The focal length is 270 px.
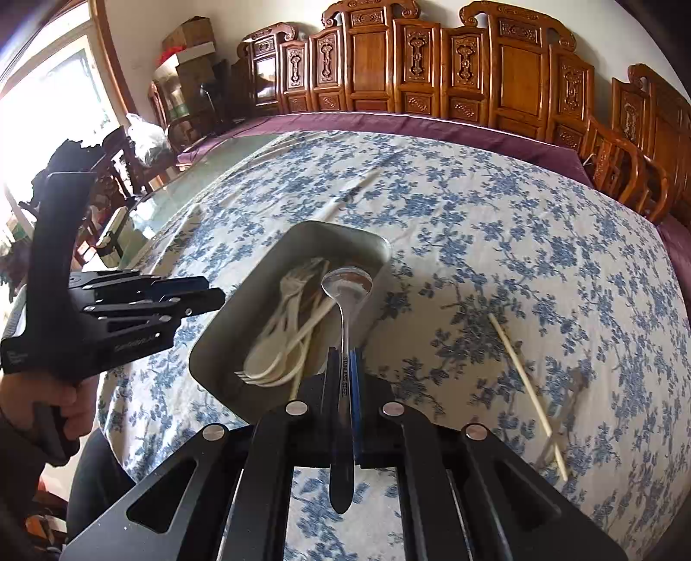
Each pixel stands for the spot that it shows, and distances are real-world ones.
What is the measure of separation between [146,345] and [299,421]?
0.325 feet

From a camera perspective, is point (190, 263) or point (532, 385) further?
point (190, 263)

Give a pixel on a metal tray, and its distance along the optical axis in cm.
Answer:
(216, 345), 23.6 cm

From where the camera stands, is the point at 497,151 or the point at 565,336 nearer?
the point at 565,336

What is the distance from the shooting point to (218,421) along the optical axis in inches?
8.63

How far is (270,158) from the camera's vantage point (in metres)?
0.58

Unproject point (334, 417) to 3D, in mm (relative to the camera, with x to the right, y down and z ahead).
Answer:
(-3, 39, 76)

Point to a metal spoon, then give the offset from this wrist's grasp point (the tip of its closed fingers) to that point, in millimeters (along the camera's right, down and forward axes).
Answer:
(347, 283), offset (1, -41, 20)

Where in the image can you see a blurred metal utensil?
(573,386)

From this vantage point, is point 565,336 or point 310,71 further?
point 310,71

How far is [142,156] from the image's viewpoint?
120.0 centimetres

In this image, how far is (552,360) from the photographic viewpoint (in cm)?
20.0

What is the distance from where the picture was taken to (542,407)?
177 millimetres

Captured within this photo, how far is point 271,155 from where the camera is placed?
22.99 inches

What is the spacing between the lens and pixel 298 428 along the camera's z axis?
2.82 inches

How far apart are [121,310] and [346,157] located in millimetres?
505

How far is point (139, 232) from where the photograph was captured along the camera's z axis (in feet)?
1.65

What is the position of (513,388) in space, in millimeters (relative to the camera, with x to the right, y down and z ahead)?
(156, 89, 196)

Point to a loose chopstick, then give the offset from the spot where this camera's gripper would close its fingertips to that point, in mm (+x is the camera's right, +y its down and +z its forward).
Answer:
(524, 379), offset (166, 45, 65)

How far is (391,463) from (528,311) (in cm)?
25.7

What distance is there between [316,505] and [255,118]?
6.018ft
